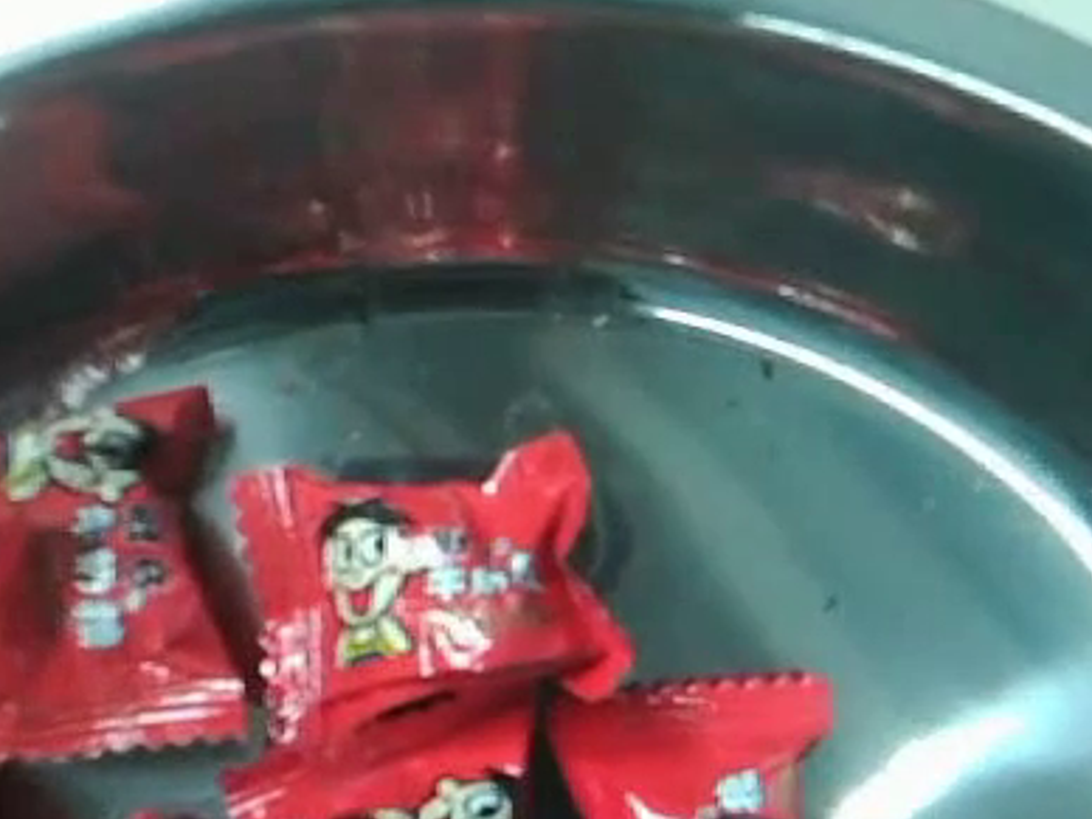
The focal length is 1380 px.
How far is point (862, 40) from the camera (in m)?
0.112
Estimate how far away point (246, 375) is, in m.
0.141
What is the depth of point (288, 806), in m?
0.132
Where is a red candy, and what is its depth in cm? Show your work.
Pixel: (401, 592)
Opposite edges: (264, 612), (567, 565)
Size in the image = sqrt((567 - 264)^2 + (612 - 565)^2) = 307 px
True size ≈ 2.9 cm
Depth = focal length * true size / size in the image = 1380 * 2.9 / 307 = 13.0 cm
